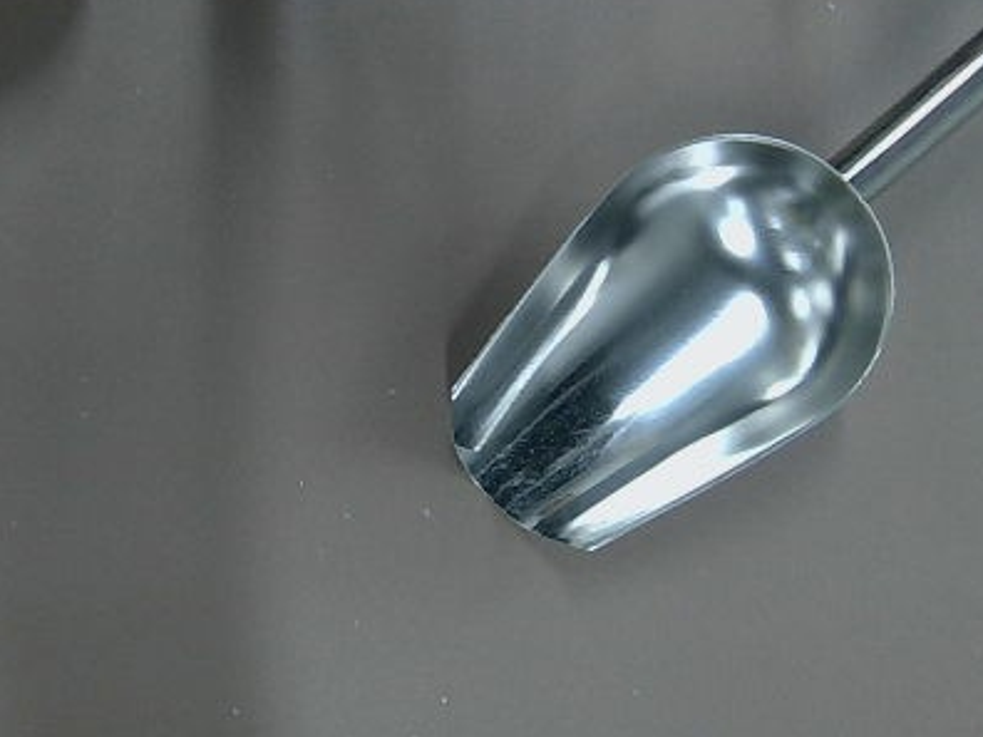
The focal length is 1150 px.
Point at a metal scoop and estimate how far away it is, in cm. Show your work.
Position in the image: (708, 318)
Endpoints: (729, 137), (868, 369)
Apparent span = √((868 − 729)² + (369 − 137)²) = 270 px
Physical span ≈ 8.4 cm
Depth = focal length × physical span / apparent span = 1150 × 8.4 / 270 = 35.8 cm
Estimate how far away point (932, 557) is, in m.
0.39
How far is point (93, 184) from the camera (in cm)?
39.8
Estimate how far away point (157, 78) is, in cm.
40.0
